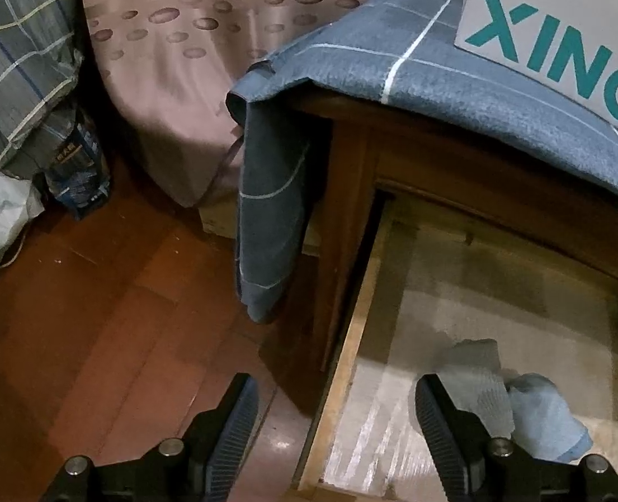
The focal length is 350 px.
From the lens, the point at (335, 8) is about 42.1 cm away.
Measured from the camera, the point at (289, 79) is 11.6 cm away.
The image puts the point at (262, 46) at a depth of 44.9 cm.
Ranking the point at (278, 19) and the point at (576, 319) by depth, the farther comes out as the point at (278, 19).
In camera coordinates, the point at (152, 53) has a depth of 45.6 cm.
